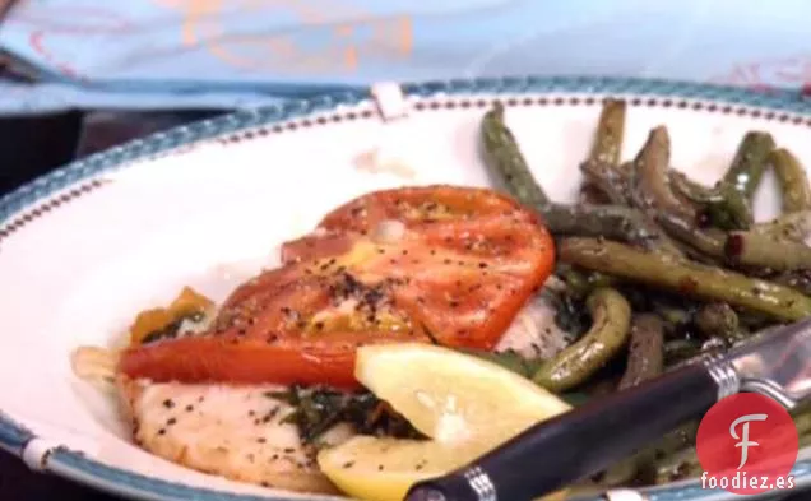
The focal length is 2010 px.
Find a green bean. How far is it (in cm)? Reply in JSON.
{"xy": [601, 223], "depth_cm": 62.3}
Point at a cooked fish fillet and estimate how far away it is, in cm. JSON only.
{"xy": [256, 414], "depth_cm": 55.9}
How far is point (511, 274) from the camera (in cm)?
59.7
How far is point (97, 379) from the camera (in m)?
0.604
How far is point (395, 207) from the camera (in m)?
0.643
